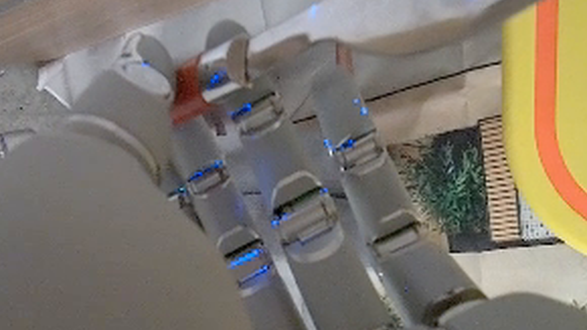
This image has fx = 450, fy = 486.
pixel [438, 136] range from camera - 552 millimeters
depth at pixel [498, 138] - 531 millimeters
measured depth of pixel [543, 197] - 359 millimeters
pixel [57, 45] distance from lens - 701 millimeters
